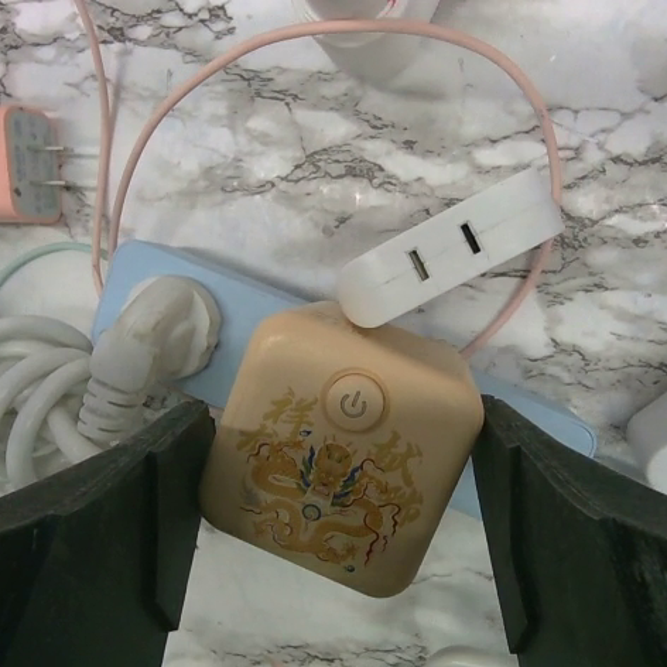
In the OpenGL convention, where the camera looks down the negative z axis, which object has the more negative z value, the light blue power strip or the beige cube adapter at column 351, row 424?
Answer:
the light blue power strip
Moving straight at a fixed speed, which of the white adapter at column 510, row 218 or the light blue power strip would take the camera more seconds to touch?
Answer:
the light blue power strip
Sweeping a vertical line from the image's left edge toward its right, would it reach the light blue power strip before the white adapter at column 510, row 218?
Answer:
yes
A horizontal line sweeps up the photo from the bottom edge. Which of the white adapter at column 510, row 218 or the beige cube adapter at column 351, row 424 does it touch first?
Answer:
the beige cube adapter
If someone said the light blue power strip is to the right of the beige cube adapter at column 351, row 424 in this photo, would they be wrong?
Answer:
yes
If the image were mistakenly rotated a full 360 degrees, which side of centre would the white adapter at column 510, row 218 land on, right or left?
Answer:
right
